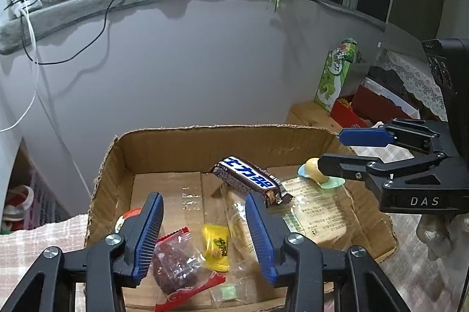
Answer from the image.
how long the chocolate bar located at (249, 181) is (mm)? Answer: 75 millimeters.
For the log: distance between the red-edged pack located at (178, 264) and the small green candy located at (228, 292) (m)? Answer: 0.05 meters.
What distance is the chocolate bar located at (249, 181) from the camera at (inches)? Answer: 7 inches.
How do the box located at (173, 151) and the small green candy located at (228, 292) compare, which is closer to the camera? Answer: The small green candy.
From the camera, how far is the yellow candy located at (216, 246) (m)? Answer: 0.18 meters.
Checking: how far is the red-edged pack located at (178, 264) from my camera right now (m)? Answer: 0.14 meters.
